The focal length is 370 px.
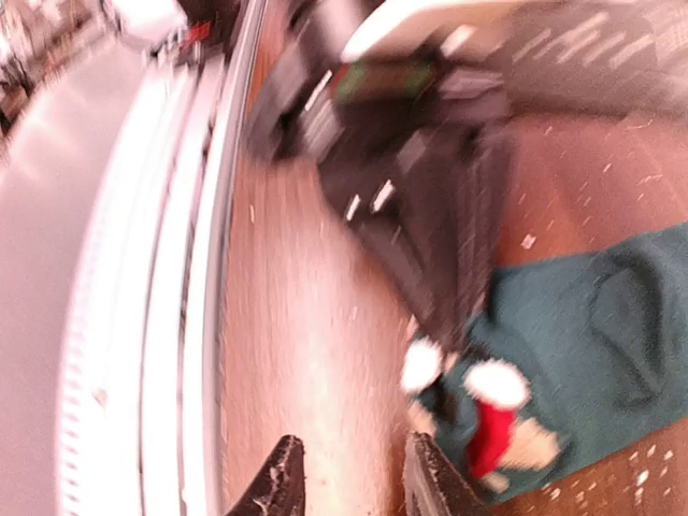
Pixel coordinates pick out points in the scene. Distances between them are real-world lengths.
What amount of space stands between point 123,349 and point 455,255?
0.634 feet

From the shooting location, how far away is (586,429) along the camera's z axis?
10.7 cm

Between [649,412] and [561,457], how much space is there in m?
0.044

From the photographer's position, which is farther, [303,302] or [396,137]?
[303,302]

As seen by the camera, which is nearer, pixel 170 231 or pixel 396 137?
pixel 396 137

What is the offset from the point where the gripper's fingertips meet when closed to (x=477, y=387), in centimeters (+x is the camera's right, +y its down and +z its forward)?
(4.2, -1.0, 2.0)

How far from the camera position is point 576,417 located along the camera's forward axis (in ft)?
0.361

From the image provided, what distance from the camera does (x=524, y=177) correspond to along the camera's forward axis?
0.559 feet

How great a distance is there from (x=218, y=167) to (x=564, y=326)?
0.221m

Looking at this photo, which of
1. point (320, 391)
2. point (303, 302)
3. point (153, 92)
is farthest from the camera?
point (153, 92)

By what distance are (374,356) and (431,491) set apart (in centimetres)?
8.8

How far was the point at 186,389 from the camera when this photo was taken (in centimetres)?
16.7

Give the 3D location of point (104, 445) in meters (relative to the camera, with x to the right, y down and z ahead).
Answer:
(-0.142, 0.111, 0.160)

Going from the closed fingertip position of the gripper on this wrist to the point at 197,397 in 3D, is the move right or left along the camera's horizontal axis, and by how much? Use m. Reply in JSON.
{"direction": "left", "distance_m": 0.078}

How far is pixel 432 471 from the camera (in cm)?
7.0

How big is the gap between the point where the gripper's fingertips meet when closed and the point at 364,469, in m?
0.052

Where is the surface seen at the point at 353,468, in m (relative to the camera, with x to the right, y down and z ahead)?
(0.002, 0.088, 0.134)

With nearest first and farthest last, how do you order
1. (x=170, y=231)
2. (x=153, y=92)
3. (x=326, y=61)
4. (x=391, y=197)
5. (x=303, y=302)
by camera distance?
1. (x=326, y=61)
2. (x=391, y=197)
3. (x=303, y=302)
4. (x=170, y=231)
5. (x=153, y=92)

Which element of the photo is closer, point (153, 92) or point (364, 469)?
point (364, 469)

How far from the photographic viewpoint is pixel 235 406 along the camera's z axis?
15.7 centimetres

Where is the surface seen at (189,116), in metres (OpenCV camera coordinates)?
(-0.133, -0.116, 0.272)

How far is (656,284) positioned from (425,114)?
0.117 m

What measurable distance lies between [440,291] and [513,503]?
0.303 feet

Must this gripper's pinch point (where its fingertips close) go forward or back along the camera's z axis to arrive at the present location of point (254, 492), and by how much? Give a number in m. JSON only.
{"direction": "back", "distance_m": 0.029}

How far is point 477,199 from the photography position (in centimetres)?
10.7

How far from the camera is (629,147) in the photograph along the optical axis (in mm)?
161

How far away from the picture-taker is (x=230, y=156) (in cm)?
23.4
